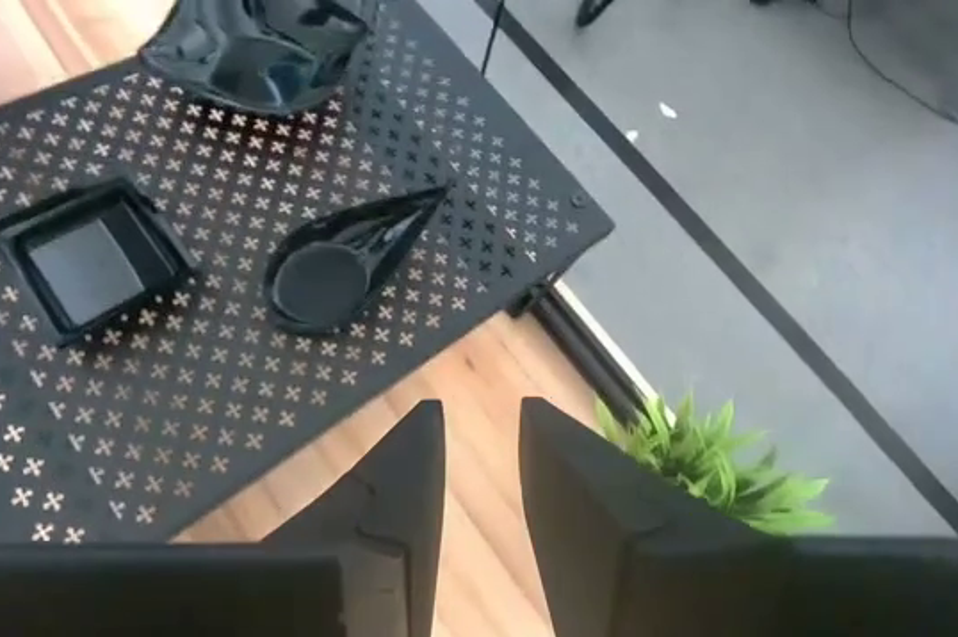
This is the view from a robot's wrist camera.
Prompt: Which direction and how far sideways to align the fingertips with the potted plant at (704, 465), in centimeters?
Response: Should be 12.0 cm right.

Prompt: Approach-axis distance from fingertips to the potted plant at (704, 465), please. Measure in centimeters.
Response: Roughly 14.0 cm ahead of the tips.

